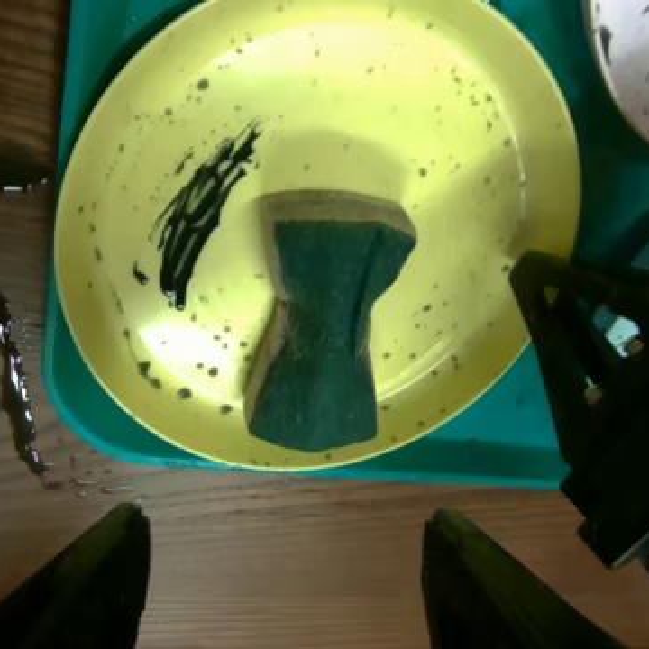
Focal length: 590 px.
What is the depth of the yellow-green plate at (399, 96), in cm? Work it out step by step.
Physical size ≈ 18.8 cm
Edge pixels: (56, 235), (574, 235)
Size in pixels = 574 - 56 = 518 px
Depth = focal length · physical size / size in pixels = 590 · 18.8 / 518 = 21.4 cm
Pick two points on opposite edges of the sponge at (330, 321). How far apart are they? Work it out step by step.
Physical size ≈ 9.6 cm
Edge pixels: (321, 449), (340, 191)
Size in pixels = √((340 - 321)² + (449 - 191)²) = 259 px
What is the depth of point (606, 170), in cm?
23.5
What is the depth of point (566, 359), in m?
0.204
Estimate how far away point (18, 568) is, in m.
0.280
